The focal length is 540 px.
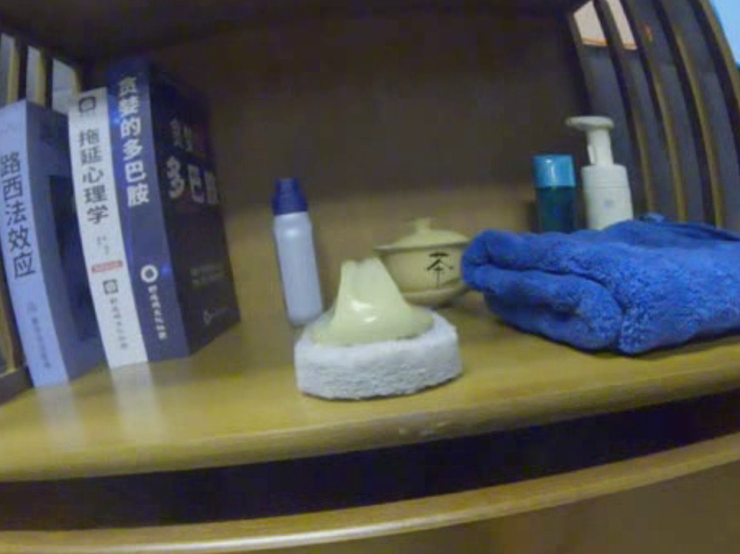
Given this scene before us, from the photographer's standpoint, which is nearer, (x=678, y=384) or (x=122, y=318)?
(x=678, y=384)

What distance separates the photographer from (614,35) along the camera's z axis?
0.434 metres

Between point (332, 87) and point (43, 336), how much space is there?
0.389 meters

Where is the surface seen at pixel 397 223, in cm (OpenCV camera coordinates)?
(2.8, -6.3, 54.8)

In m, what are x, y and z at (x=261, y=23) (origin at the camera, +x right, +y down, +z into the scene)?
(-0.117, -0.329, 0.524)

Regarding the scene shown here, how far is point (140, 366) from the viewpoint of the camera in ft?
1.199

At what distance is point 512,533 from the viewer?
127 mm

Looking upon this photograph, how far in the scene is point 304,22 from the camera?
20.96 inches

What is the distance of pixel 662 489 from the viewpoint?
13.0 centimetres

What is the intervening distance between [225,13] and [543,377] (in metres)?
0.507

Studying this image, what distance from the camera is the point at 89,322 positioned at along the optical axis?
0.396 meters

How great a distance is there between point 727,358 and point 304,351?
200mm

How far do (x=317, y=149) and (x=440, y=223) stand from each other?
15.3 centimetres

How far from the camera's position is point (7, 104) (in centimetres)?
36.4

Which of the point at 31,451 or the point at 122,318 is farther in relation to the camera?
the point at 122,318

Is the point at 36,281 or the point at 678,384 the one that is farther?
the point at 36,281

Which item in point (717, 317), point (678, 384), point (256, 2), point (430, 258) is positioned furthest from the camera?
point (256, 2)

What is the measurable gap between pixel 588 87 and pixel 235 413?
0.514 metres

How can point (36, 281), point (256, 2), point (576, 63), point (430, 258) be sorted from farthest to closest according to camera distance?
point (576, 63) → point (256, 2) → point (430, 258) → point (36, 281)

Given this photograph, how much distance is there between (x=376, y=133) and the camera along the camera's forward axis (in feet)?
1.782

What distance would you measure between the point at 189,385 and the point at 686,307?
10.33 inches

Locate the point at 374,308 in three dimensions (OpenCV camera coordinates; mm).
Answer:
(2, 16, 233)

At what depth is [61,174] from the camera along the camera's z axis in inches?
15.32
